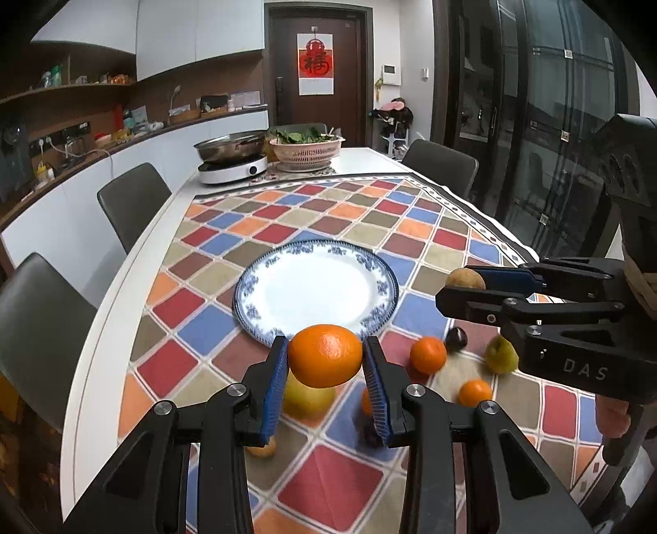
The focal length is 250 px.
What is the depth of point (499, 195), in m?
1.32
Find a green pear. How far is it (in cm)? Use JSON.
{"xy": [500, 355], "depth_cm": 21.2}
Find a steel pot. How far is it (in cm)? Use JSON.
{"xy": [236, 147], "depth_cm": 66.4}
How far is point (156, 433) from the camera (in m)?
0.05
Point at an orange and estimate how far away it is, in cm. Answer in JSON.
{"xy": [325, 355], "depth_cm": 10.5}
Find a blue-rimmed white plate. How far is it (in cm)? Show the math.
Location: (302, 284)
Edges: (233, 296), (398, 285)
Apparent size = sqrt((398 - 233)^2 + (296 - 285)^2) = 165 px
Physical size ≈ 22.0 cm
Depth = focal length * physical size / apparent size = 250 * 22.0 / 165 = 33.3 cm
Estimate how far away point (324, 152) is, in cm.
73.8
